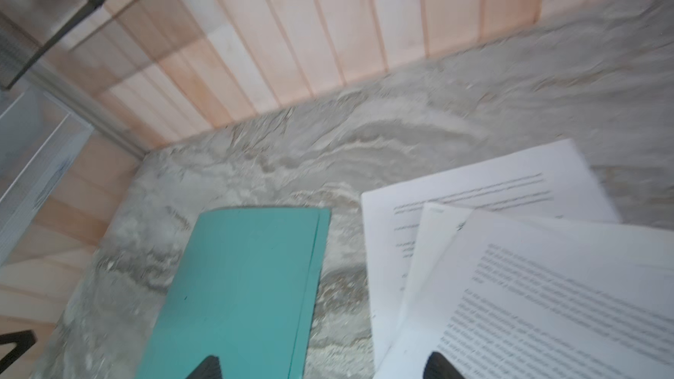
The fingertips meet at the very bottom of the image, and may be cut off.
The files — left of the gripper or not? True or false? false
Along the tool's pointing axis, how far past the tip is the folder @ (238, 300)? 7.9 inches
What is the depth gap between the gripper fingertips and the files, along the approach direction only? 3.3 inches
How far to the side of the end effector does the folder lie? left 4.0 inches
